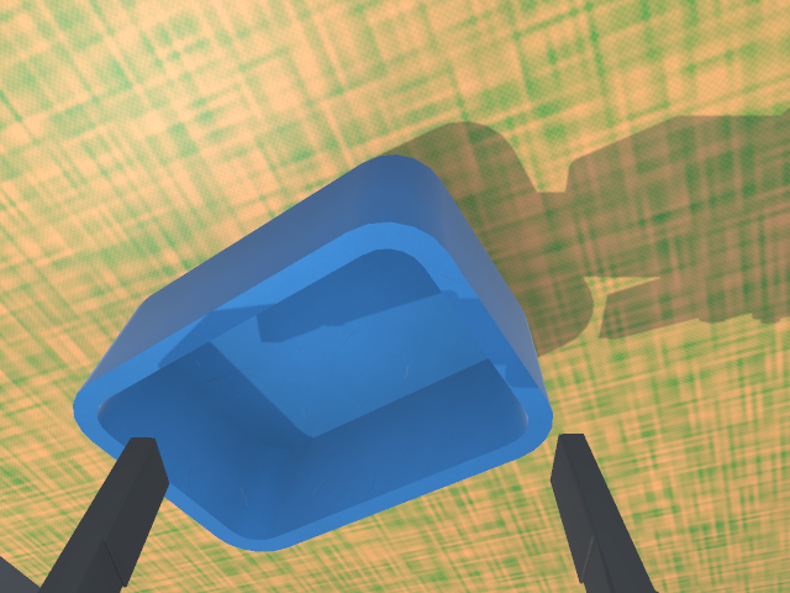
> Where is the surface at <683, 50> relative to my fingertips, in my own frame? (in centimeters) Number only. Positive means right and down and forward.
[+7.3, -8.3, +4.2]
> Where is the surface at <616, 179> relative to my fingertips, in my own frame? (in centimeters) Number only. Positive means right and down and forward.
[+6.4, -5.2, +4.4]
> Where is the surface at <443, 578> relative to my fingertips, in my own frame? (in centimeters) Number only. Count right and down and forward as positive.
[+2.9, +12.6, +5.0]
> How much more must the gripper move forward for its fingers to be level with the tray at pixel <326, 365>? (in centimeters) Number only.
4.4
